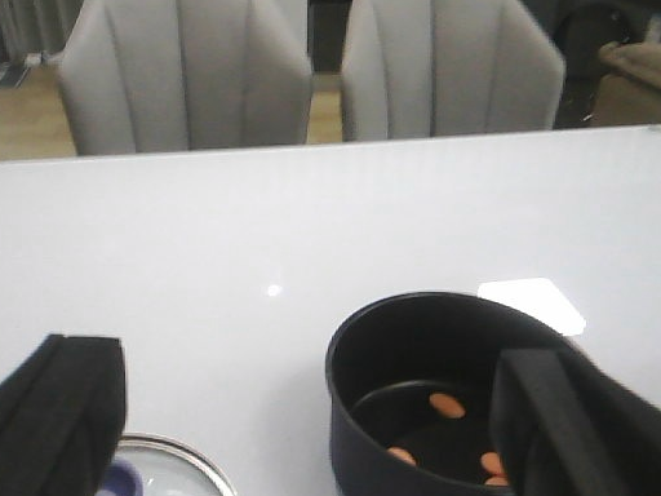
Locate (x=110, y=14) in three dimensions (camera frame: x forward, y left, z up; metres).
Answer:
(1.179, 0.414, 0.438)

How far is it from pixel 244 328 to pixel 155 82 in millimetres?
849

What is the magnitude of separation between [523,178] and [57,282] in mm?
578

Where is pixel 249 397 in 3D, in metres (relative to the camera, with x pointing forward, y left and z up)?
(0.480, 0.061, -0.113)

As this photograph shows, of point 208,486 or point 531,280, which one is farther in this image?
point 531,280

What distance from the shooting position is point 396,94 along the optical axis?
133.4cm

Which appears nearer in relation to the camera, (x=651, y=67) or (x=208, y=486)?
(x=208, y=486)

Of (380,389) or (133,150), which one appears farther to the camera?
(133,150)

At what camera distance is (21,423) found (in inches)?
3.26

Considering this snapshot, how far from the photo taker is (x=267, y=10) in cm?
124.0

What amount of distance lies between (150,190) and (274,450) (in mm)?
424

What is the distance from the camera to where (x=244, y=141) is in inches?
51.79

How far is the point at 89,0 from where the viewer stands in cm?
118.1

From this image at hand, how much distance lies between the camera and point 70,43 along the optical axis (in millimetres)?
1133

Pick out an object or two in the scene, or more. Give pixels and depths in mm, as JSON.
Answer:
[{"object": "pot", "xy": [415, 474], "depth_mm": 333}]

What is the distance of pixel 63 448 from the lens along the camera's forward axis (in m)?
0.08

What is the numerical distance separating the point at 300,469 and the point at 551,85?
3.591 feet

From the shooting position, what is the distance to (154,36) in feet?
4.02
